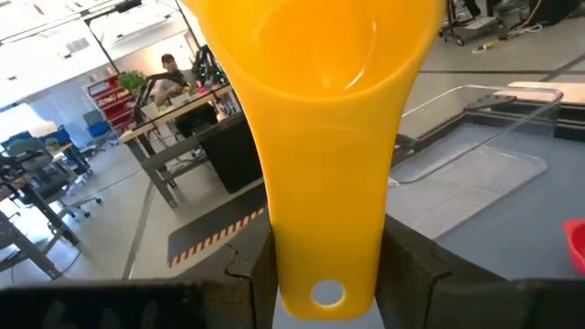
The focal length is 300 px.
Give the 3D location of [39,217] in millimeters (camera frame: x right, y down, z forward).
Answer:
(-3126, 622, 3580)

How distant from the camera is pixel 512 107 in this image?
1.797 ft

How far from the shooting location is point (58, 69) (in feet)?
13.469

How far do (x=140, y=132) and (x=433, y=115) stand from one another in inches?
106.57

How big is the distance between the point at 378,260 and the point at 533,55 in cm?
382.1

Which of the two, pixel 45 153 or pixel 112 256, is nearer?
pixel 112 256

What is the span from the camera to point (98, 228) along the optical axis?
11.633 feet

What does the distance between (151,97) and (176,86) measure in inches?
11.16

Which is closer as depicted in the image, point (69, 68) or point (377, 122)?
point (377, 122)

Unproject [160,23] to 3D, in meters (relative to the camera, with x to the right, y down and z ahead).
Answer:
(-1.817, -1.941, 3.955)

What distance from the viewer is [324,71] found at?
7.7 centimetres

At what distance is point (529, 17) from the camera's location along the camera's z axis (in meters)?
3.347

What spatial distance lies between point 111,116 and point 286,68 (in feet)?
13.379

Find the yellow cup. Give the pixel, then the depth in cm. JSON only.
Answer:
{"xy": [311, 55], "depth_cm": 7.6}

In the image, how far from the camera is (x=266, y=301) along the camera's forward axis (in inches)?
2.93

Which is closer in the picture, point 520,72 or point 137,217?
point 520,72

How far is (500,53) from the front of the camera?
10.750 ft

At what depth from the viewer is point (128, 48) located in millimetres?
3945
